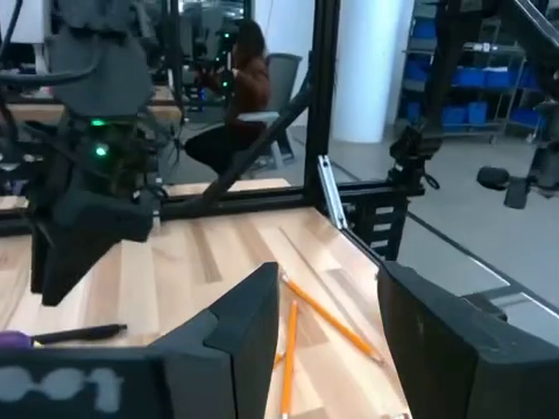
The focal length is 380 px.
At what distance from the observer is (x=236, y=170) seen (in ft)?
2.298

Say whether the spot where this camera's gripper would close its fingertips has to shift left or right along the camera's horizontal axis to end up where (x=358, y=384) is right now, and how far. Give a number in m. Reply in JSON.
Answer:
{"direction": "right", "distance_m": 0.062}

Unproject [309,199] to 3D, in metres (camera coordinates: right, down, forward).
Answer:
(0.062, -0.020, 0.774)

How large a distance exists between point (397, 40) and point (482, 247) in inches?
112.07

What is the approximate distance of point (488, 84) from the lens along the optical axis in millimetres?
4859

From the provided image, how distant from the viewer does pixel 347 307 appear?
1.560 ft

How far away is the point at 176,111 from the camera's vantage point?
5.884 feet

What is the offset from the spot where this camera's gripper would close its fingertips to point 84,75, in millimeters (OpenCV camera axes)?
(-144, -109, 146)

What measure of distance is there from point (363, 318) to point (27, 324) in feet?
1.261

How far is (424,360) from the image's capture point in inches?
3.00

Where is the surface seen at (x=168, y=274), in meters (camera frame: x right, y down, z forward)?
(-0.154, 0.090, 0.532)

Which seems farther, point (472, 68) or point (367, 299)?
point (472, 68)

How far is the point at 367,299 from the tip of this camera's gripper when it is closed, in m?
0.409

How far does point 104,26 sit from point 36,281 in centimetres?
22.3

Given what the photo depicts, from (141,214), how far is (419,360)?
9.92 inches

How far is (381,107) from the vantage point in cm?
430.7

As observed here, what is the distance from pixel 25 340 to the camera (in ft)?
1.169

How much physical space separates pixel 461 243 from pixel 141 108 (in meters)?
2.606

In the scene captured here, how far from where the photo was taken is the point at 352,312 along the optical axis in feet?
1.528

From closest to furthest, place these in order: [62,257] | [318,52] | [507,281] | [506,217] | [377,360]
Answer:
[62,257] < [377,360] < [318,52] < [507,281] < [506,217]

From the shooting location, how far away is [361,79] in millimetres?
4087

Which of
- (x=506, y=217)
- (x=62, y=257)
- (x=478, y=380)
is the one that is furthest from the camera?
(x=506, y=217)

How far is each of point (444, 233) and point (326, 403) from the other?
100.72 inches

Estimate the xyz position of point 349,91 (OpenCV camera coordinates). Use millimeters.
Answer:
(783, -1307, 4148)

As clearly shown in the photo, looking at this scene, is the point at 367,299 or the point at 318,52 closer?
the point at 367,299

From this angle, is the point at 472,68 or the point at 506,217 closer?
the point at 506,217

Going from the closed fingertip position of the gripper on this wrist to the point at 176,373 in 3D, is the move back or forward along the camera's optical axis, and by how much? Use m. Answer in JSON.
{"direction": "back", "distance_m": 0.072}
